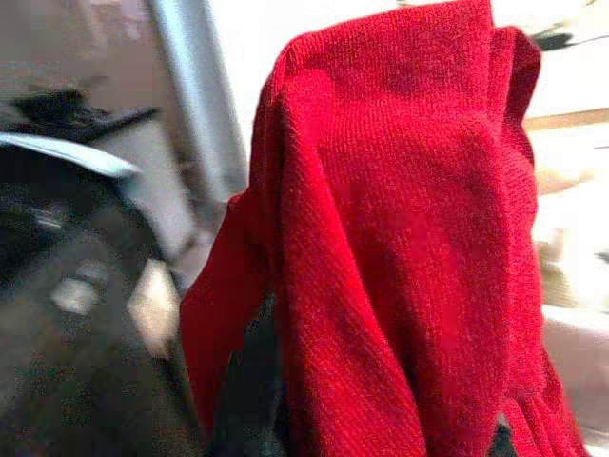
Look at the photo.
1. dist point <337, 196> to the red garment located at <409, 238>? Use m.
0.013 m.
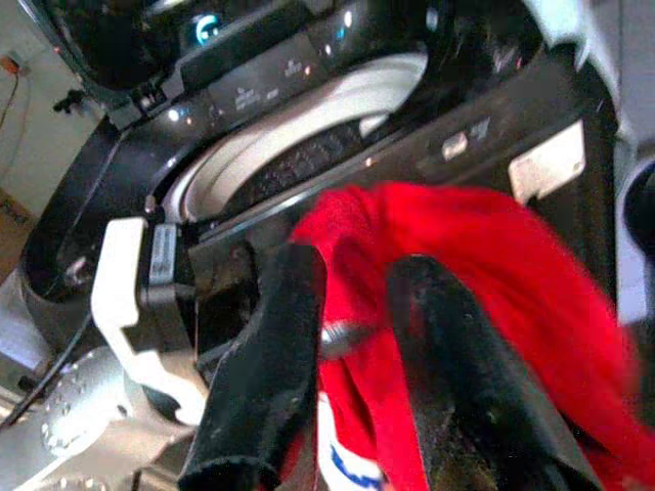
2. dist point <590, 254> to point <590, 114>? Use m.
0.141 m.
